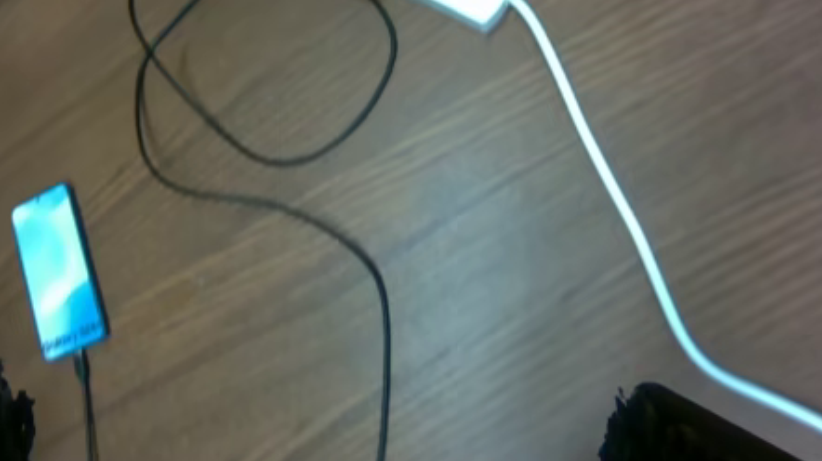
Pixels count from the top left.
Pulling the phone to centre it in the picture: is the leading edge its right or left side? right
The phone gets reached by a sideways scan starting at the image centre if the scan goes which way, left or right? left
